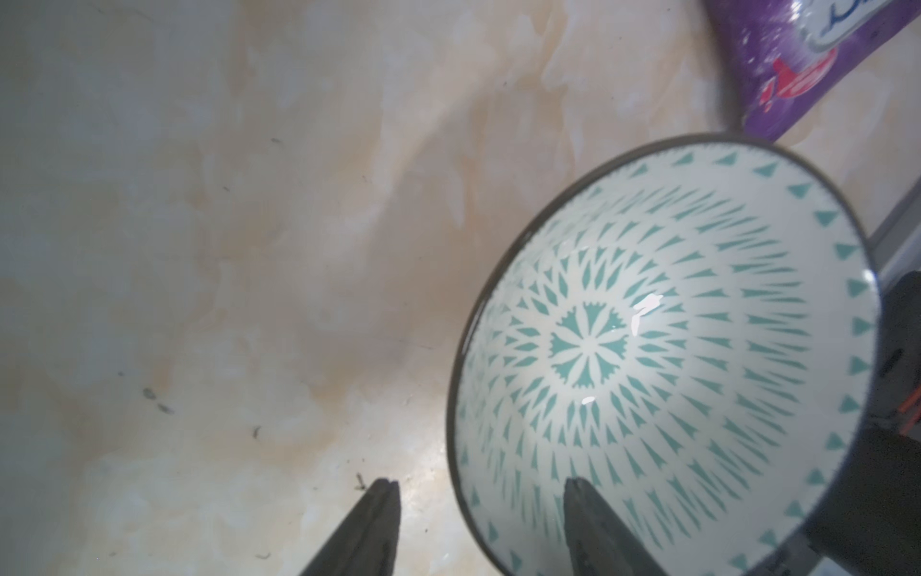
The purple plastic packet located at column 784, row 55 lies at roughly 10.1 cm from the camera.
